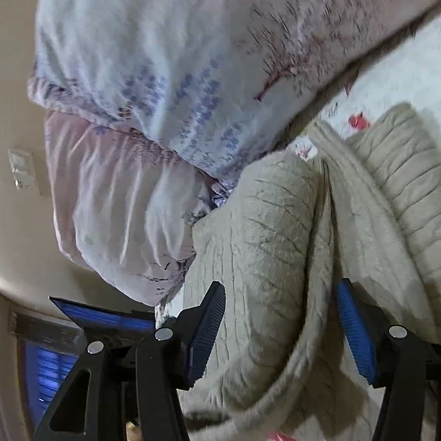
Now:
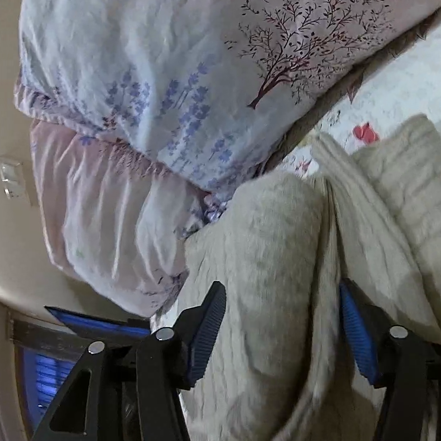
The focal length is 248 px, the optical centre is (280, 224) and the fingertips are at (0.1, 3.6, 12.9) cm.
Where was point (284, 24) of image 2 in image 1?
[286, 25]
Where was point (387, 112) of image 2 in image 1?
[378, 103]
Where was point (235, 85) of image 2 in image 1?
[242, 80]
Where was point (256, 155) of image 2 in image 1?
[261, 143]
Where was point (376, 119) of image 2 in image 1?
[369, 109]
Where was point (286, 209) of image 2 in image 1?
[285, 181]
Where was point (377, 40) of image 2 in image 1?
[370, 39]
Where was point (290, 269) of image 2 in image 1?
[288, 231]
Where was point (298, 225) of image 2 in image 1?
[296, 195]
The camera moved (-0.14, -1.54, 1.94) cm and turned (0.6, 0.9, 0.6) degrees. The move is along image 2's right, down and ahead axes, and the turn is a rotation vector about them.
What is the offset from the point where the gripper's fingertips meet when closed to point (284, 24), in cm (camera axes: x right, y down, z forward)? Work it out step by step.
In image 1: (286, 25)
Lens distortion: too large to triangulate
Depth ≈ 12.4 cm
Right of the camera ≈ 0.3 cm
Down from the camera ≈ -13.3 cm
From the fingertips = (right, down, depth) - fingertips = (0.3, -13.3, 12.4) - (0.1, 3.6, 12.9) = (0.2, -16.9, -0.5) cm
If I closed now, would that point be between the fingertips? no
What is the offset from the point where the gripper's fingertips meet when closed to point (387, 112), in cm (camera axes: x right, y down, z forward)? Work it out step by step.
In image 1: (378, 103)
Lens distortion: noticeable, but triangulation still works here
Without the rotation = (378, 103) rotated by (-0.6, -0.9, -0.6) degrees = (372, 106)
Shift in x = 372 - 387 = -15 px
Pixels from centre = 372 - 280 = 92 px
Depth = (focal length · move right - pixels from centre · move ahead) / shift = (248 · (-0.14) - 92 · 1.94) / (-15) = (-34.72 - 178.48) / (-15) = -213.2 / (-15) = 14.2 cm
Right of the camera ≈ 7.1 cm
Down from the camera ≈ -7.5 cm
From the fingertips = (right, down, depth) - fingertips = (7.1, -7.5, 14.2) - (0.1, 3.6, 12.9) = (7.0, -11.1, 1.3) cm
If I closed now, would that point be between the fingertips? no
